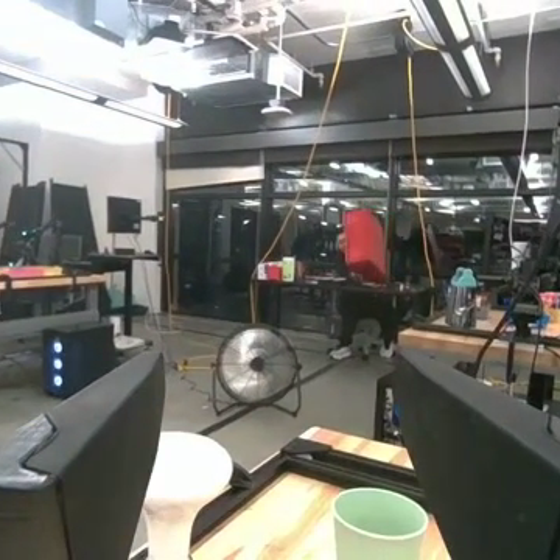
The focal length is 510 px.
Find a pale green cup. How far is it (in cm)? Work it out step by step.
Pixel: (380, 520)
Edges: (335, 524), (427, 524)
Span in pixels = 427 - 335 = 92 px
True span ≈ 7.8 cm
Depth = focal length × true span / span in pixels = 510 × 7.8 / 92 = 43.2 cm
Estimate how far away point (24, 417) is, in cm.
314.2
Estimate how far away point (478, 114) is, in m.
4.050
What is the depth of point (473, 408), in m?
0.077
